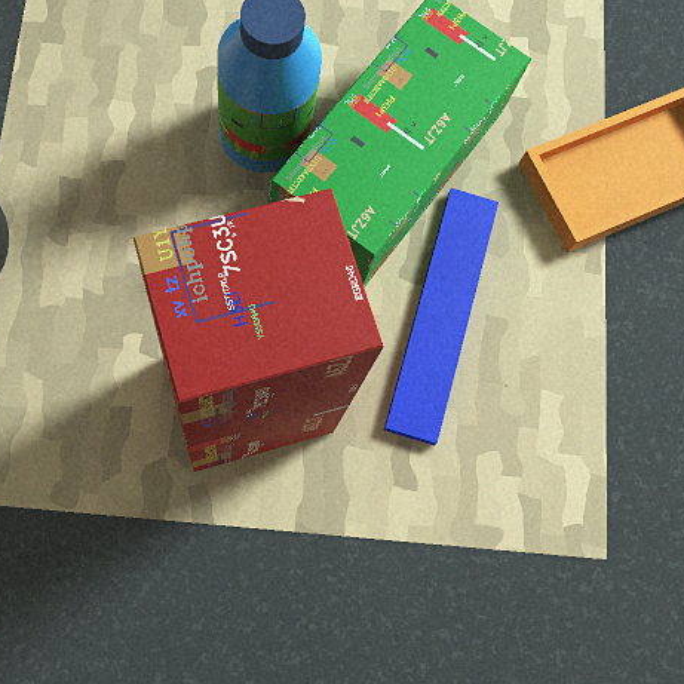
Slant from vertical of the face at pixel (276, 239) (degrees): 90 degrees
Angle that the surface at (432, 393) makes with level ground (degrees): 0 degrees
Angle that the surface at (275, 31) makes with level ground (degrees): 0 degrees
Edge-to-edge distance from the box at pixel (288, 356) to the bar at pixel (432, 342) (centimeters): 2.7 cm
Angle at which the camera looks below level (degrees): 73 degrees
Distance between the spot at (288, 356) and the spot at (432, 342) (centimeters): 19.2 cm
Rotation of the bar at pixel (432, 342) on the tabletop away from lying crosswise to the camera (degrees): 74 degrees
